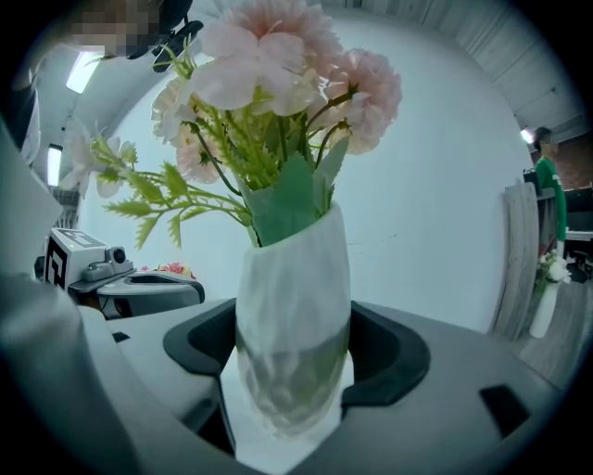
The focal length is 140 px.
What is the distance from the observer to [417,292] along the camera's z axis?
27.7 cm

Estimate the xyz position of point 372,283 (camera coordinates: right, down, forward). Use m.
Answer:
(0.175, 0.112, 0.294)

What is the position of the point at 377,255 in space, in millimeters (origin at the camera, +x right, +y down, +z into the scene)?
(184, 46, 292)

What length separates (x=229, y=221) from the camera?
1.105ft

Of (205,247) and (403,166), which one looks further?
(205,247)

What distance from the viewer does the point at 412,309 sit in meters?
0.278

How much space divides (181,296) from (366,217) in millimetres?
339

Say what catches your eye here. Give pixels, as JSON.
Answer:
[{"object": "white vase", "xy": [294, 298]}]

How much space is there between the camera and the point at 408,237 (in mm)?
280

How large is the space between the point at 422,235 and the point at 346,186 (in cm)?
22.7

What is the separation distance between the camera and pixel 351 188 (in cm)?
29.6

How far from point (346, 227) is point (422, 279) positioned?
24.7 cm

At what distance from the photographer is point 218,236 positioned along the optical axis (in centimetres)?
34.4

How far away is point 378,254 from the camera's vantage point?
291 mm

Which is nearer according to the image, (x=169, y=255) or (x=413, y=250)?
(x=413, y=250)

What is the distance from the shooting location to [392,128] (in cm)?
27.4

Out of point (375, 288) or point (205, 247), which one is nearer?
point (375, 288)

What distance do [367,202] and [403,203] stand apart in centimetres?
9.3
